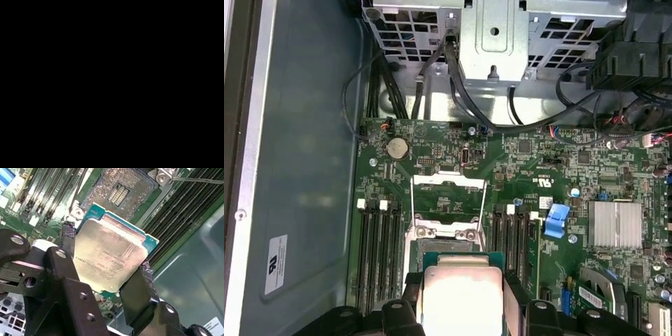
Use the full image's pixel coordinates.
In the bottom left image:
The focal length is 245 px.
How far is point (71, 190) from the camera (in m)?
0.23
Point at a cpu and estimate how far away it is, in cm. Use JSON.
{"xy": [111, 249], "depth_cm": 14.1}
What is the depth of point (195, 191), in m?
0.23
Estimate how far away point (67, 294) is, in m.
0.08
